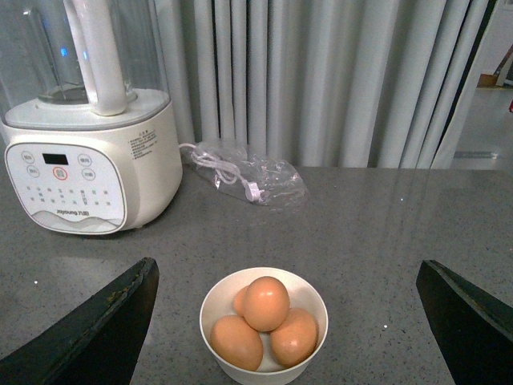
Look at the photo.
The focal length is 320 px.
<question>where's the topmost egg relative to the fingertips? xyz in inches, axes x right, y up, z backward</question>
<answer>(0.0, -2.7, -6.8)</answer>
